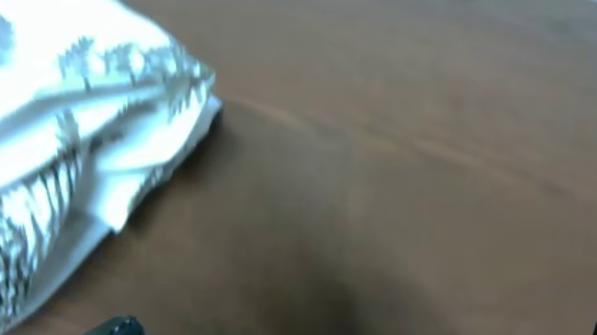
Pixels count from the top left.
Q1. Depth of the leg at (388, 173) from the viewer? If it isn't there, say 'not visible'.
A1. not visible

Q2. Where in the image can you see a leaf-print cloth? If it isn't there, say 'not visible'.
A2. (20, 162)

